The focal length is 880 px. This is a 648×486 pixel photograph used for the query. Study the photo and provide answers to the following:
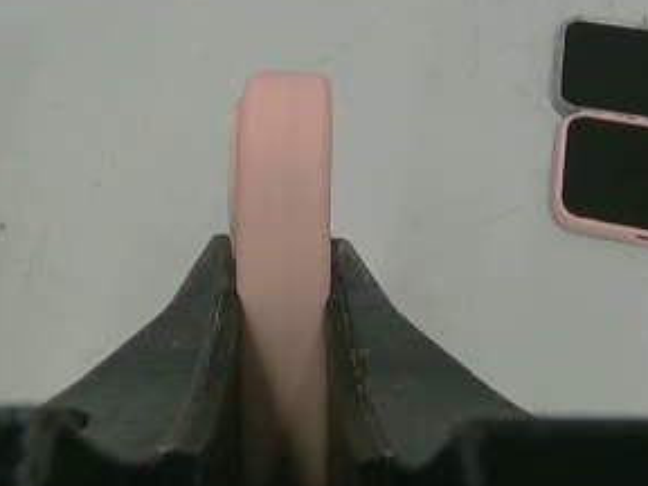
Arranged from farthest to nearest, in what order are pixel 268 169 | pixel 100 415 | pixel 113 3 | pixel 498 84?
pixel 113 3
pixel 498 84
pixel 268 169
pixel 100 415

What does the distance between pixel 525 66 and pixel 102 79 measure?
25.9 centimetres

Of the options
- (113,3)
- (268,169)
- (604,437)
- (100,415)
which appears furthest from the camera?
(113,3)

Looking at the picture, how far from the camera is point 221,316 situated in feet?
0.352

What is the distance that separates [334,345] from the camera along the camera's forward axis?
0.100 metres

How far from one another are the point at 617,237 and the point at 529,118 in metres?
0.089

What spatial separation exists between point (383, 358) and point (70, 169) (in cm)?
43.6

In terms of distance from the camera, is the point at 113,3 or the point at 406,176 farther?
the point at 113,3

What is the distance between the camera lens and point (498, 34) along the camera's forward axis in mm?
544

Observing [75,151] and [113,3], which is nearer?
[75,151]

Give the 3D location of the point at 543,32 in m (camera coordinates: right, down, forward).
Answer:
(0.137, -0.132, 0.544)

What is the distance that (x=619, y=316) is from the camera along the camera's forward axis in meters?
0.454

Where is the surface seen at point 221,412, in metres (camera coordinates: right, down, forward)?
(-0.010, 0.016, 0.085)

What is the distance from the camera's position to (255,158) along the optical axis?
0.370ft

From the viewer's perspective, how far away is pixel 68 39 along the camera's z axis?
0.547 m

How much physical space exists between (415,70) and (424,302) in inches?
6.03

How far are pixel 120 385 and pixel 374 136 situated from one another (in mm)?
432

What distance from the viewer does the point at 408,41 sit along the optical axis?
54.3 centimetres

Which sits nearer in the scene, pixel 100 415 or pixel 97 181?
pixel 100 415

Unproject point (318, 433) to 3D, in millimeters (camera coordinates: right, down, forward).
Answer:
(-1, 24, 113)

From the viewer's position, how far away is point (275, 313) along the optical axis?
113mm

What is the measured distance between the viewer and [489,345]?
0.449m

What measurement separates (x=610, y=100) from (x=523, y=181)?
0.244 ft
